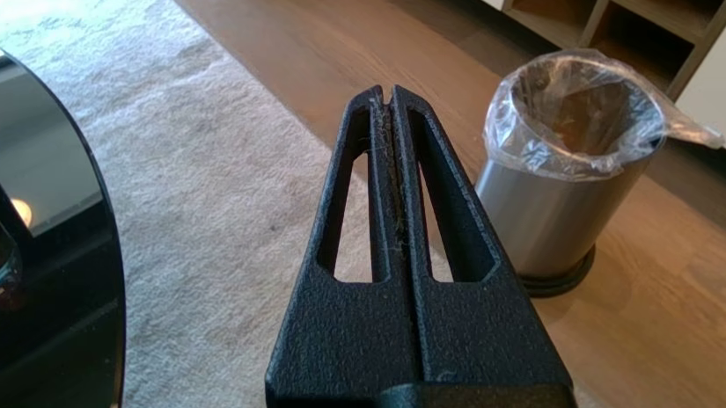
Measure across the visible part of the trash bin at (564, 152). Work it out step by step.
Real span ≈ 22.1 cm
Edges: (499, 85), (617, 206)
Span in pixels = √((617 - 499)² + (206 - 85)²) = 169 px
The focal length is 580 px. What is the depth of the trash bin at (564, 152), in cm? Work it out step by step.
Depth = focal length · real span / span in pixels = 580 · 22.1 / 169 = 75.8 cm
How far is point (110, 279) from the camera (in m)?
0.397
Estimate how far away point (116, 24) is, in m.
1.316
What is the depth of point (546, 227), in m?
0.799
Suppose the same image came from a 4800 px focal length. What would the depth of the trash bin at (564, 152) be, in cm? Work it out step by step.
Depth = focal length · real span / span in pixels = 4800 · 22.1 / 169 = 627.7 cm
